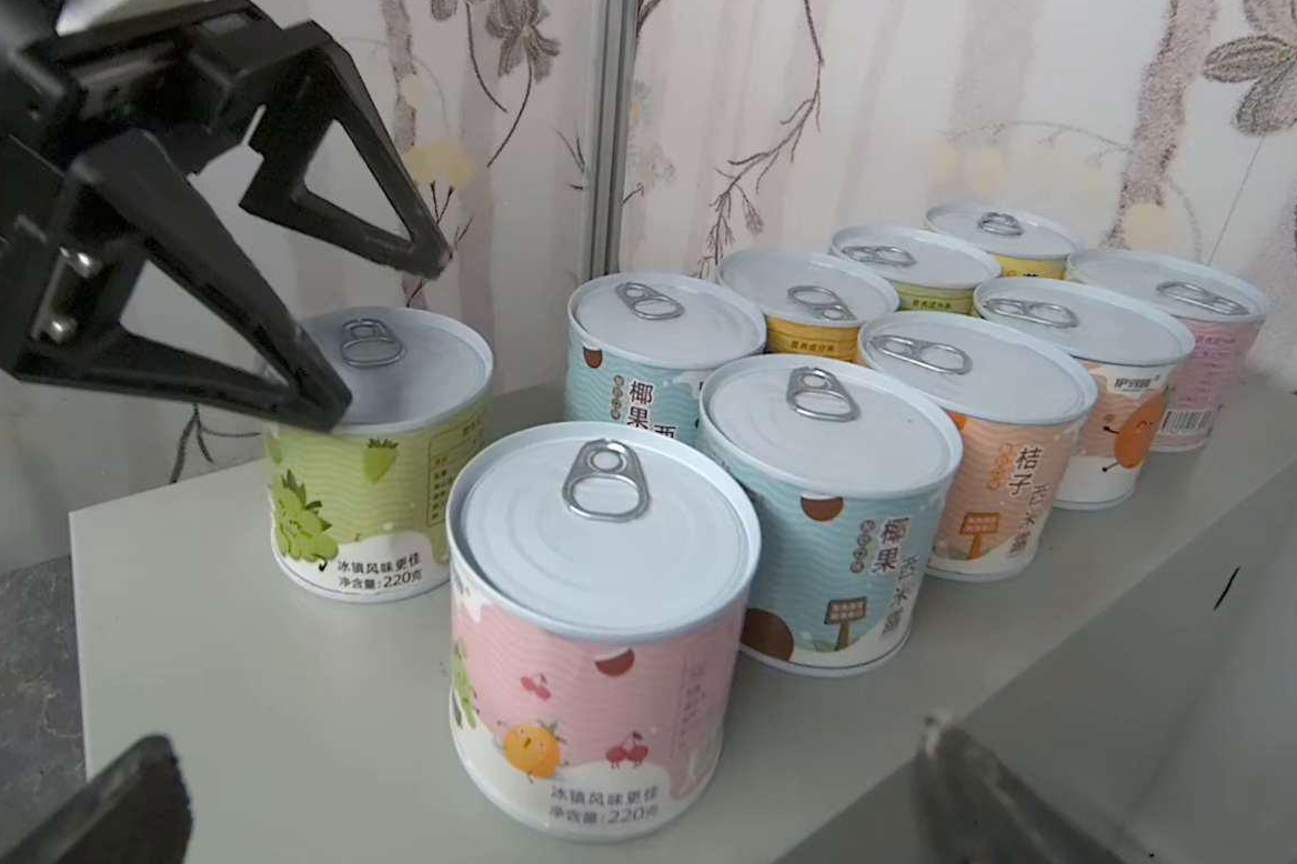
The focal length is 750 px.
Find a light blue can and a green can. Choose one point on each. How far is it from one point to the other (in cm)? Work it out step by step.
Light blue can: at (834, 443), depth ≈ 21.9 cm
Green can: at (360, 484), depth ≈ 21.9 cm
Difference in the image plane ≈ 13.8 cm
Depth difference = 21.9 − 21.9 = 0.0 cm
Straight-line distance = √(difference in the image plane² + depth difference²) = √(13.8² + 0.0²) = 13.8 cm
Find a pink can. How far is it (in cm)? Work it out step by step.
Pixel: (604, 531)
Edges: (451, 605), (734, 660)
Size in the image = √((734 − 451)² + (660 − 605)²) = 288 px
Physical size ≈ 6.4 cm
Distance from the camera = focal length × physical size / size in the image = 750 × 6.4 / 288 = 16.7 cm
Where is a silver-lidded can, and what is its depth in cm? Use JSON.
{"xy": [1123, 337], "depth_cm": 28.8}
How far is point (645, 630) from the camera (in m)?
0.153
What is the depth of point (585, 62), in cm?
89.9
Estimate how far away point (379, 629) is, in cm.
23.1
